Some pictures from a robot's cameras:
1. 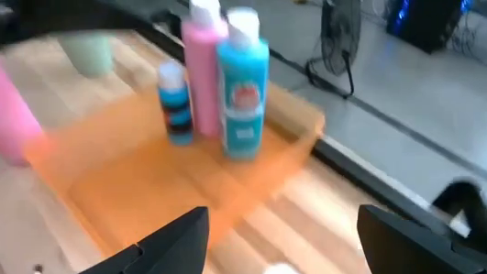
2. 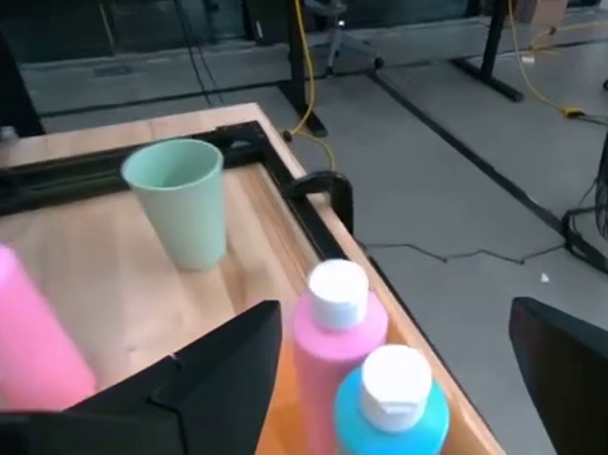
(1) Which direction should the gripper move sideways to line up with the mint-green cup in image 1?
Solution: left
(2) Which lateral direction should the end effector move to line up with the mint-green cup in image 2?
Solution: left
